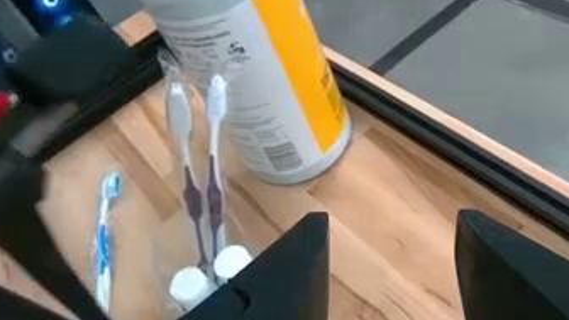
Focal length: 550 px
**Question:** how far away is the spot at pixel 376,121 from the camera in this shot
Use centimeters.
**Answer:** It's 51 cm away.

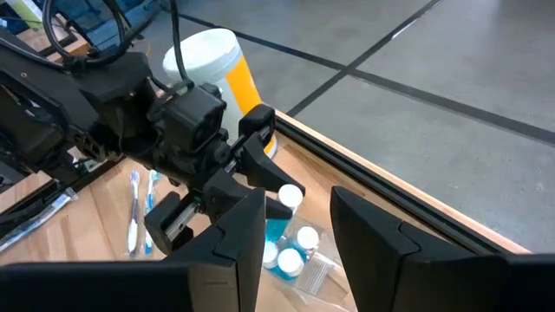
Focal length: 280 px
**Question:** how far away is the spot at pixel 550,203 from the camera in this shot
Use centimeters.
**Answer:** It's 110 cm away.

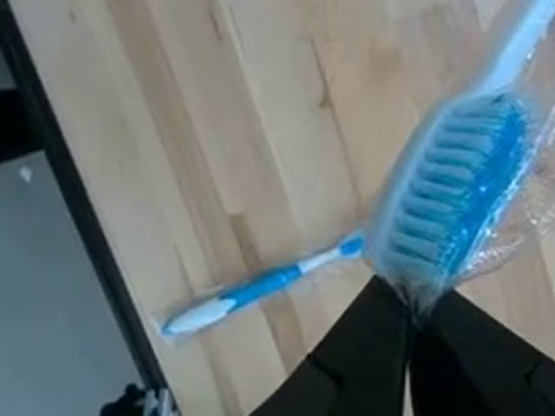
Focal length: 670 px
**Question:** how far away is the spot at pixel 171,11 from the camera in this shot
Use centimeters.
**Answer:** It's 39 cm away.

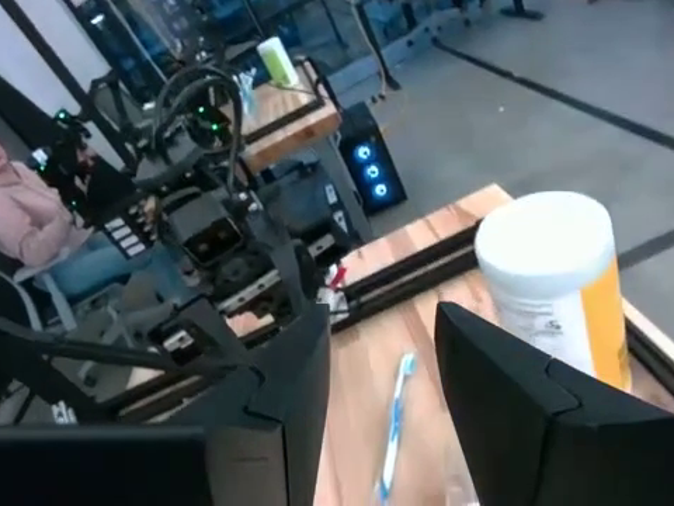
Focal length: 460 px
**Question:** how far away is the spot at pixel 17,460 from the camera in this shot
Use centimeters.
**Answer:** It's 4 cm away.

